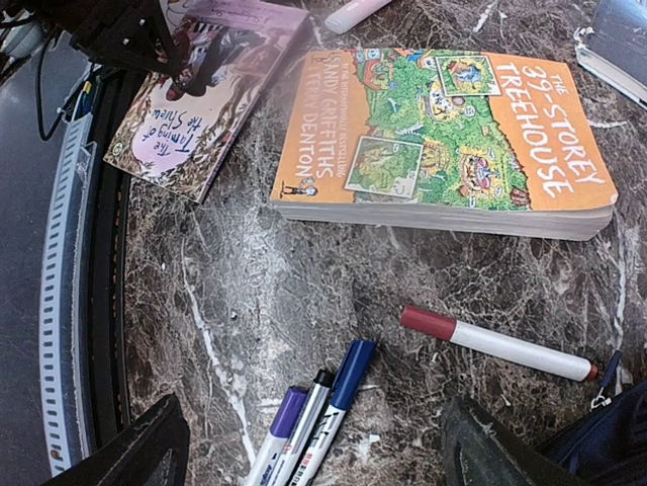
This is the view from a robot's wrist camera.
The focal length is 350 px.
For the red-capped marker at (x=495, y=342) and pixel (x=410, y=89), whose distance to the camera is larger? Pixel (x=410, y=89).
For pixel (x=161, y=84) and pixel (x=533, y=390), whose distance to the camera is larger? Pixel (x=161, y=84).
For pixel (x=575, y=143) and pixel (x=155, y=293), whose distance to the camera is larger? Pixel (x=155, y=293).
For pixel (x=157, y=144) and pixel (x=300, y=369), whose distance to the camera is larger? Pixel (x=157, y=144).
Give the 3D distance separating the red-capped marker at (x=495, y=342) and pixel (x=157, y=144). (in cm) Around 28.1 centimetres.
